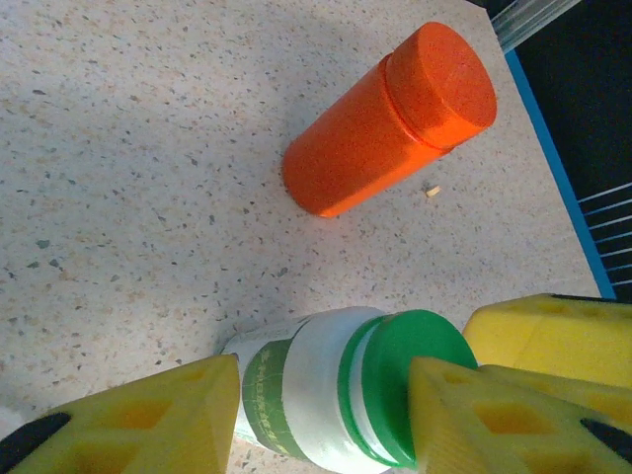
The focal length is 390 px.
Is the orange bottle at (x=427, y=99) broader than 10 centimeters? Yes or no?
no

Which direction, right or left, gets the white bottle at (x=323, y=375) over to the orange bottle at (x=427, y=99)?
right

What vertical direction in the picture is the orange bottle at (x=427, y=99) from the white bottle at (x=323, y=375), up or down?
up

Vertical direction only, in the image: which way is the green cap at (x=409, y=335) from the orange bottle at (x=427, y=99), up or down?
down

